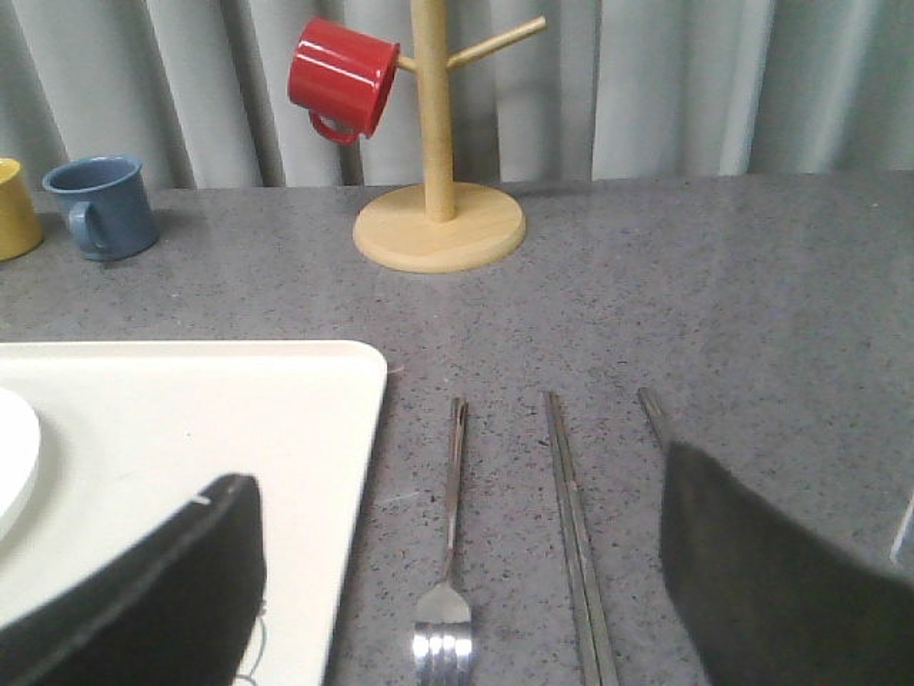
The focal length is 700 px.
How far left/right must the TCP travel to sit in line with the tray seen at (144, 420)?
Just about 0.189m to the left.
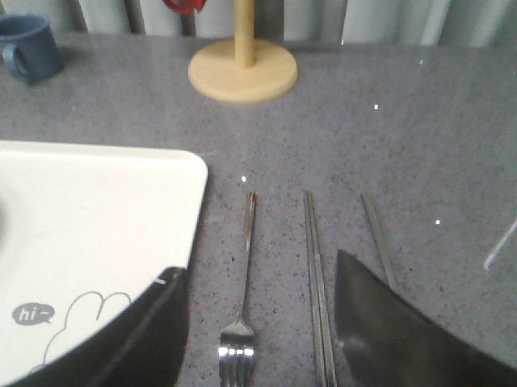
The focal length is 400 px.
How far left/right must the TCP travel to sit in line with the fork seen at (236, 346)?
Just about 0.018m to the left.
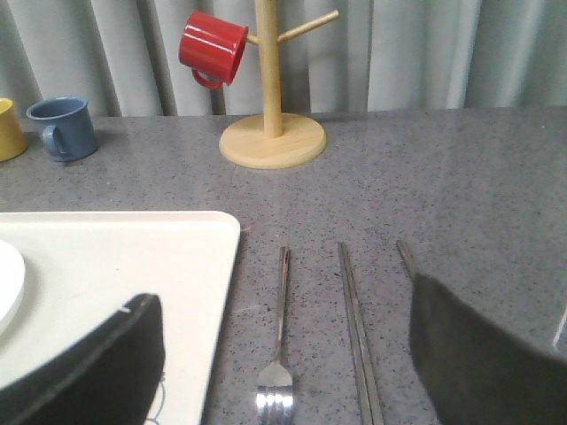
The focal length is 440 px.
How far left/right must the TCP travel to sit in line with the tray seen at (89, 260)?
Just about 0.189m to the left.
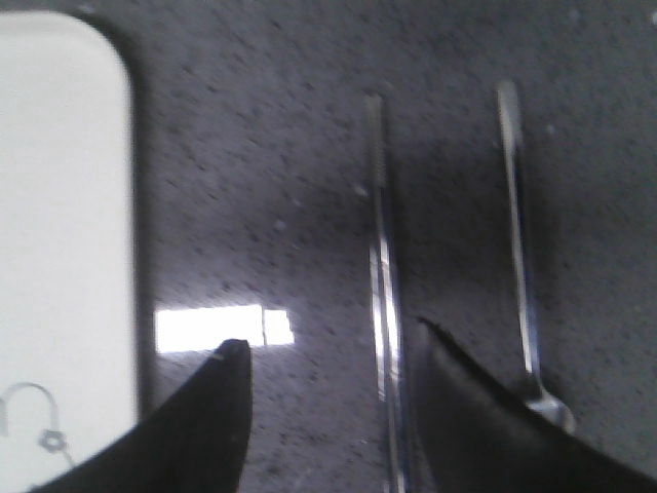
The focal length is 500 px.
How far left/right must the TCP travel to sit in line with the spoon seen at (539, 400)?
Just about 0.093m to the right.
